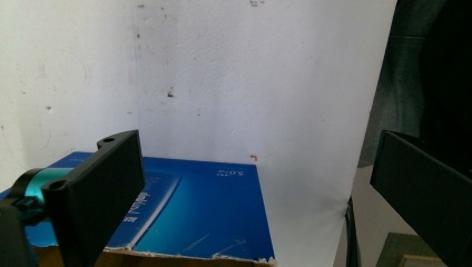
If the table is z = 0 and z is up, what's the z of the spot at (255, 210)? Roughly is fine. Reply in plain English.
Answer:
Its height is 105 mm.
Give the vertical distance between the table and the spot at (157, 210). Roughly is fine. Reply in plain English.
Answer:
Its height is 116 mm.
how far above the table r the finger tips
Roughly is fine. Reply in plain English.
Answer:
The drop is 196 mm.
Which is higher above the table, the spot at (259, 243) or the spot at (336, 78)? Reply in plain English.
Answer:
It's the spot at (259, 243).
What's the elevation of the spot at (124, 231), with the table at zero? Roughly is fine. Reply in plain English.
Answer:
It's 145 mm up.
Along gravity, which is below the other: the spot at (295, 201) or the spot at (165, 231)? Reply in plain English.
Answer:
The spot at (295, 201) is lower.
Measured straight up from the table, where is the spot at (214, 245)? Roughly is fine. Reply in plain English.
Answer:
Its height is 153 mm.
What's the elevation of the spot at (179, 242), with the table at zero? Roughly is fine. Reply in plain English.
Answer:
Its height is 151 mm.
